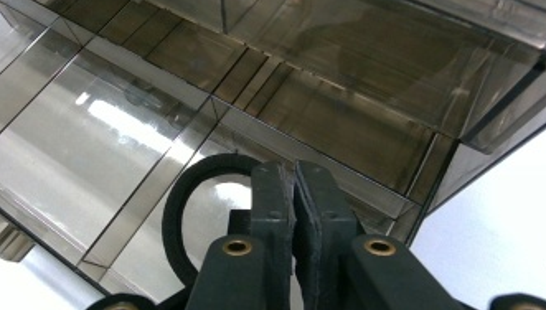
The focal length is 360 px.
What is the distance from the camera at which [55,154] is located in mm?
169

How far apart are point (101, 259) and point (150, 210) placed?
0.028 m

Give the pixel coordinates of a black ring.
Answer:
(188,208)

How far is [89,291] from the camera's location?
0.140 m

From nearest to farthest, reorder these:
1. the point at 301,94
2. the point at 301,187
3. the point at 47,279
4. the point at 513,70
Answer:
the point at 513,70 → the point at 301,187 → the point at 47,279 → the point at 301,94

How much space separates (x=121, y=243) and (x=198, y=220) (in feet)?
0.112

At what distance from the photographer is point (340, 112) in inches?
7.09

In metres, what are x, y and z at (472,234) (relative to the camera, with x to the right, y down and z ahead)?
(0.085, 0.034, 0.156)

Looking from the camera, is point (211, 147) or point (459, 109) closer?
point (459, 109)

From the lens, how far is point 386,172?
16.3cm

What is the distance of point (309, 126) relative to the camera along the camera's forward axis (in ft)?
0.580

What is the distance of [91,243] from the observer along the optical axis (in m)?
0.149

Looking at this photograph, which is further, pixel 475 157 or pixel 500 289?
pixel 500 289

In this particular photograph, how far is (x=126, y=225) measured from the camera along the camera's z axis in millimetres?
153

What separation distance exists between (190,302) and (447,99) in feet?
0.233

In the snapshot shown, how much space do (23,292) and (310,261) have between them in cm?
13.0

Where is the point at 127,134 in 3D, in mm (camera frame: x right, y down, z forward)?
(-72, -10, 174)

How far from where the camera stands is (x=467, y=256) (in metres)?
0.152
